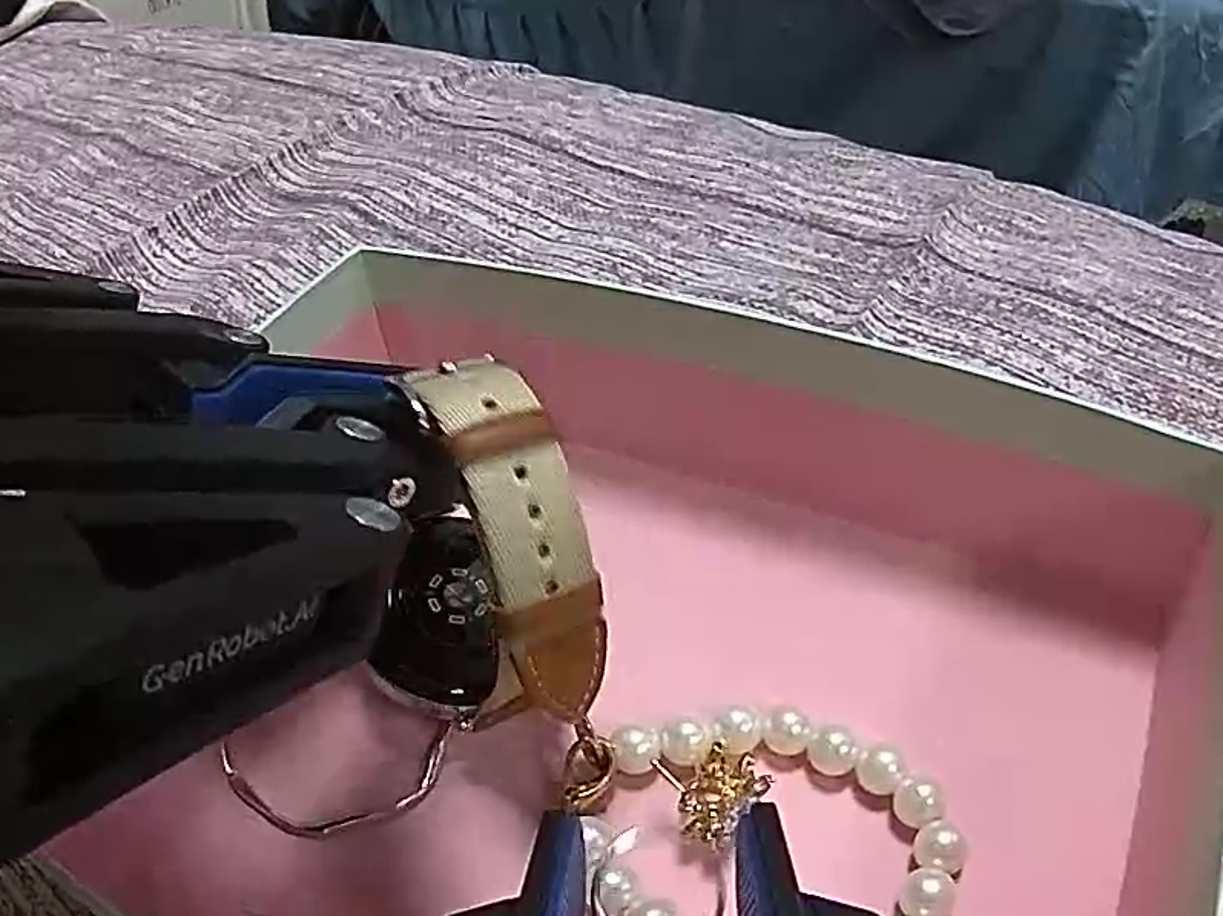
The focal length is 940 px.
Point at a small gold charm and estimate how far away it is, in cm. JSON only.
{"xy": [729, 780], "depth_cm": 16.3}
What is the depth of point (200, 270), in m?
0.275
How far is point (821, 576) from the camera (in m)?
0.197
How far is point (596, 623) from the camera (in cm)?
14.1
